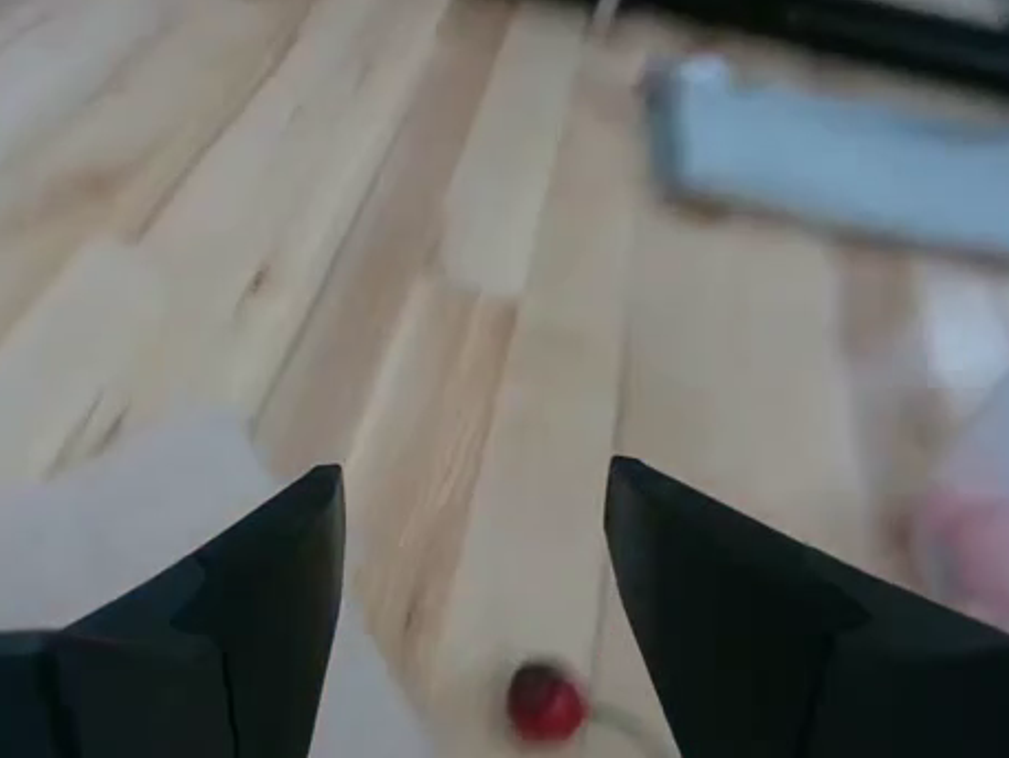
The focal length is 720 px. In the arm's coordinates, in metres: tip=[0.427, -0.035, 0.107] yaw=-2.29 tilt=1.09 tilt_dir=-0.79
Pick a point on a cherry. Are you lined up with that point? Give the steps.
Cherry: at (543, 699)
Spot straight below the gripper: (386, 709)
Error right in the image ~ 0.038 m
Error up in the image ~ 0.000 m
Image right, in the arm's axes = (cos(yaw), sin(yaw)) = (cos(-2.29), sin(-2.29)) = (-0.659, -0.752)
Image up, in the arm's axes = (-sin(yaw), cos(yaw)) = (0.752, -0.659)
Move = error right * image right + error up * image up = 0.038 * (-0.659, -0.752) + 0.000 * (0.752, -0.659) = (-0.025, -0.029) m
New position = tip + move = (0.427, -0.035) + (-0.025, -0.029) = (0.402, -0.064) m
Distance to move = sqrt((-0.025)**2 + (-0.029)**2) = 0.038 m
Lined up (within 0.02 m)? 0.038 >= 0.02, so no
